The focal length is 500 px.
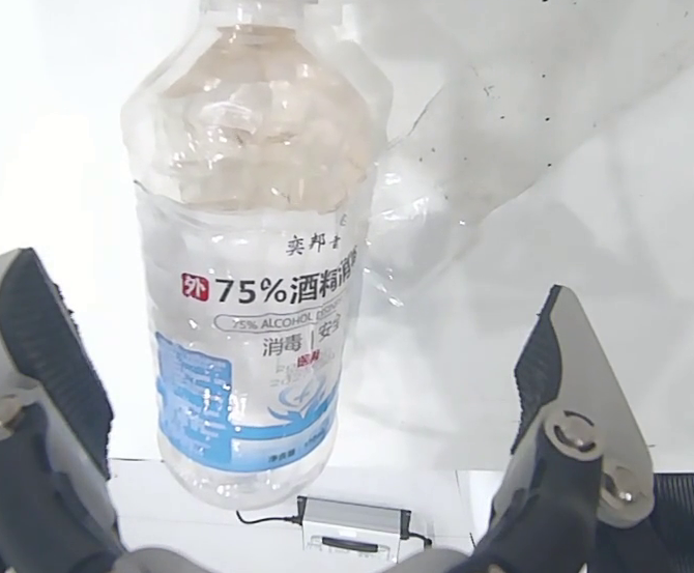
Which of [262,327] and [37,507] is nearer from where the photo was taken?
[37,507]

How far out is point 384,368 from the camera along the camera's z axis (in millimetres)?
211

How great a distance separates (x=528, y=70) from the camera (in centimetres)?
14.3

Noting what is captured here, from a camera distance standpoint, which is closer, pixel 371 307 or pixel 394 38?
pixel 394 38

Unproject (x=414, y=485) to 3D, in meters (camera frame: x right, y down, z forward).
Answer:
(0.160, 0.470, 1.204)

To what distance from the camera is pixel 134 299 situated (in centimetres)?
20.5

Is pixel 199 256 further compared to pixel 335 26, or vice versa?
pixel 335 26

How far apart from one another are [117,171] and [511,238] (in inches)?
5.58

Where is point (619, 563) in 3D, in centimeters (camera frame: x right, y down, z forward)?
(4.2, 4.3, 8.0)

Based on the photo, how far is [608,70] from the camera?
0.465ft

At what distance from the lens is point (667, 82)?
0.466 ft

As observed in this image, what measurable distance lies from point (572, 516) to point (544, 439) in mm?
14

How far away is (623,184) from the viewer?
0.523 ft

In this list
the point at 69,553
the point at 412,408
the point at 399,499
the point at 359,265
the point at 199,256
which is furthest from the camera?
the point at 399,499

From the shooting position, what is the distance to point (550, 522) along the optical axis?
0.246ft

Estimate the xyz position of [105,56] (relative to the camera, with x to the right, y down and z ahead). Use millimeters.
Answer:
(-78, -75, 149)

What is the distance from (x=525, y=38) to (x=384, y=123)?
0.045m

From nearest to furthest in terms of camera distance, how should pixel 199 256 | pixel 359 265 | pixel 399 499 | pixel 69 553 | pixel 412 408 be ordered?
pixel 69 553 → pixel 199 256 → pixel 359 265 → pixel 412 408 → pixel 399 499

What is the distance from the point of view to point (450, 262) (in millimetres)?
180

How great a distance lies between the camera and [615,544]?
81 mm

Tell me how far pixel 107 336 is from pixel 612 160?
21.0cm

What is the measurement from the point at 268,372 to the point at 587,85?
121mm

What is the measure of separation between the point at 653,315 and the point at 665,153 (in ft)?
0.201
